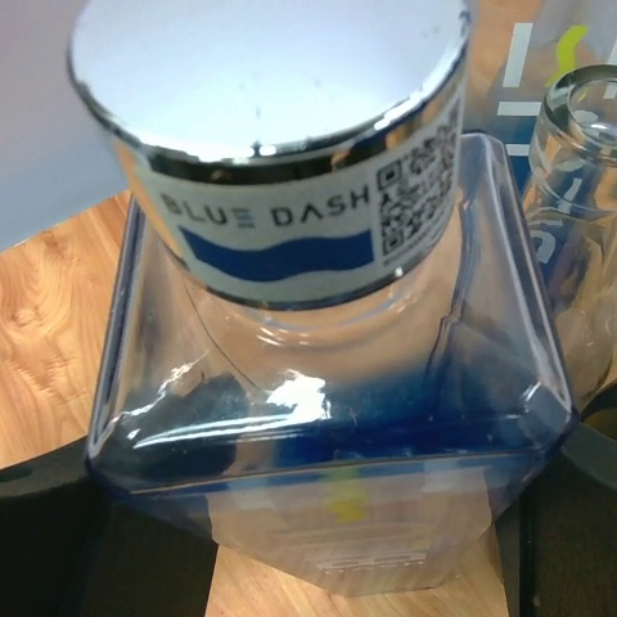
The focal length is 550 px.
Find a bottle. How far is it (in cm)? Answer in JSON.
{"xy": [334, 414], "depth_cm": 7.4}
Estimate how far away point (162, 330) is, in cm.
8.0
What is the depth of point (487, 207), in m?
0.092
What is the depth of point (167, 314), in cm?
8.2
